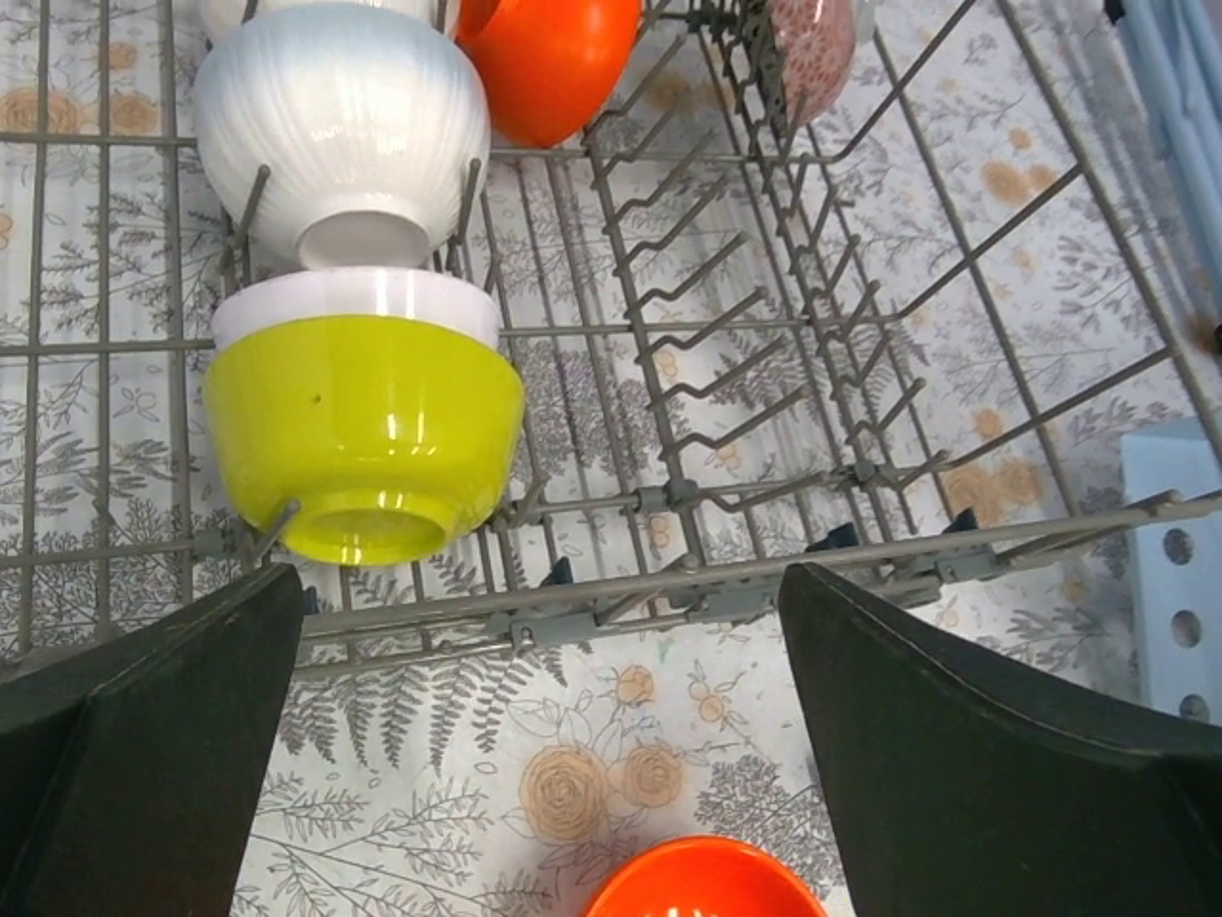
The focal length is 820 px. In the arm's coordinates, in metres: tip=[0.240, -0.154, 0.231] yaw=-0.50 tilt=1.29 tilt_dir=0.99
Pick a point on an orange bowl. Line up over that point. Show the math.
Orange bowl: pixel (703, 877)
Spot straight below the gripper: (406, 712)
Error right in the image ≈ 0.111 m
Error up in the image ≈ -0.062 m
Image right, in the arm's axes = (cos(yaw), sin(yaw)) = (cos(-0.50), sin(-0.50)) = (0.878, -0.479)
Image up, in the arm's axes = (-sin(yaw), cos(yaw)) = (0.479, 0.878)
Move = error right × image right + error up × image up = 0.111 × (0.878, -0.479) + (-0.062) × (0.479, 0.878) = (0.068, -0.108) m
New position = tip + move = (0.240, -0.154) + (0.068, -0.108) = (0.308, -0.262) m
Distance to move = √(0.068² + (-0.108)²) = 0.128 m
Lined up already (within 0.02 m)? 0.128 ≥ 0.02, so no
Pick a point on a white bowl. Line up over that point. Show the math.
White bowl: pixel (337, 90)
Spot straight below the gripper: (406, 712)
Error right in the image ≈ -0.055 m
Error up in the image ≈ 0.190 m
Image right, in the arm's axes = (cos(yaw), sin(yaw)) = (cos(-0.50), sin(-0.50)) = (0.878, -0.479)
Image up, in the arm's axes = (-sin(yaw), cos(yaw)) = (0.479, 0.878)
Move = error right × image right + error up × image up = -0.055 × (0.878, -0.479) + 0.190 × (0.479, 0.878) = (0.043, 0.193) m
New position = tip + move = (0.240, -0.154) + (0.043, 0.193) = (0.283, 0.039) m
Distance to move = √(0.043² + 0.193²) = 0.198 m
Lined up already (within 0.02 m)? 0.198 ≥ 0.02, so no
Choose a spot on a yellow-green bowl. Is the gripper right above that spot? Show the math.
Yellow-green bowl: pixel (365, 405)
Spot straight below the gripper: (406, 712)
Error right in the image ≈ -0.033 m
Error up in the image ≈ 0.073 m
Image right, in the arm's axes = (cos(yaw), sin(yaw)) = (cos(-0.50), sin(-0.50)) = (0.878, -0.479)
Image up, in the arm's axes = (-sin(yaw), cos(yaw)) = (0.479, 0.878)
Move = error right × image right + error up × image up = -0.033 × (0.878, -0.479) + 0.073 × (0.479, 0.878) = (0.006, 0.080) m
New position = tip + move = (0.240, -0.154) + (0.006, 0.080) = (0.246, -0.074) m
Distance to move = √(0.006² + 0.080²) = 0.080 m
Lined up (within 0.02 m)? 0.080 ≥ 0.02, so no
